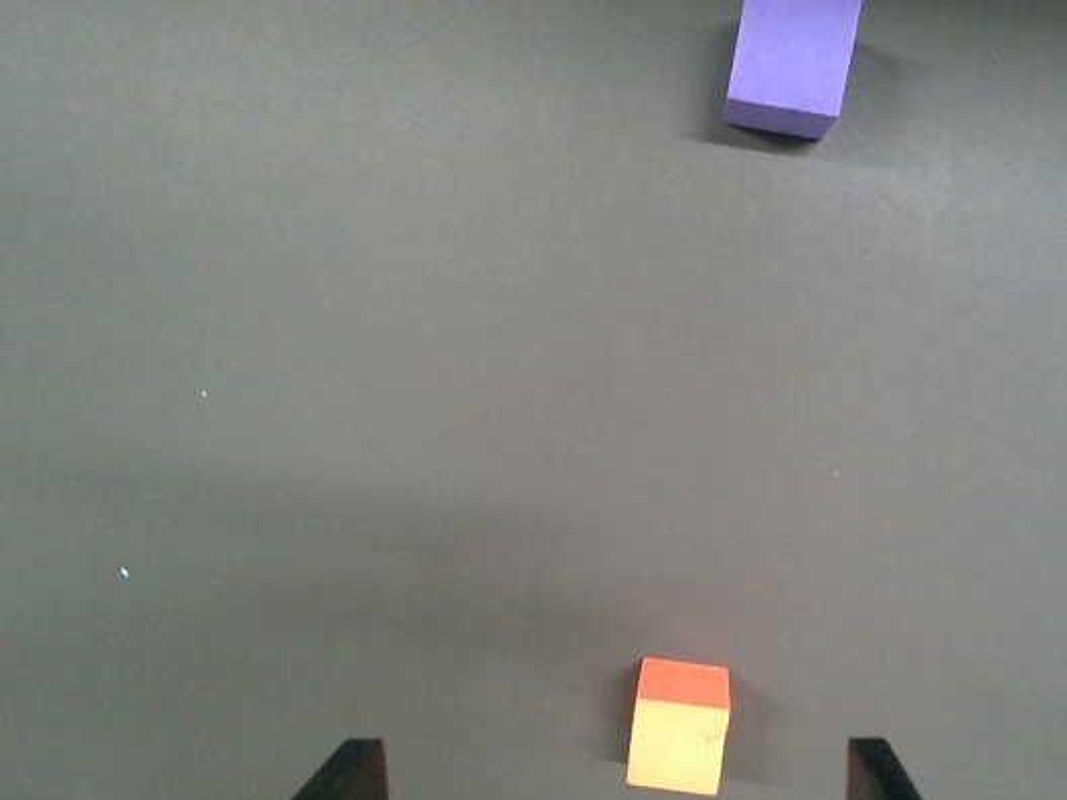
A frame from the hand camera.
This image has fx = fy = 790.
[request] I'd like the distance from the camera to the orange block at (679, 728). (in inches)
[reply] 19.6 in
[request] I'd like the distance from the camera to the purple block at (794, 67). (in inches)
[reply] 16.1 in
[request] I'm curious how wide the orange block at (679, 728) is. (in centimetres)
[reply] 6.1 cm
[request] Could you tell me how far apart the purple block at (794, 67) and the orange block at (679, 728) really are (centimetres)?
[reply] 38.8 cm
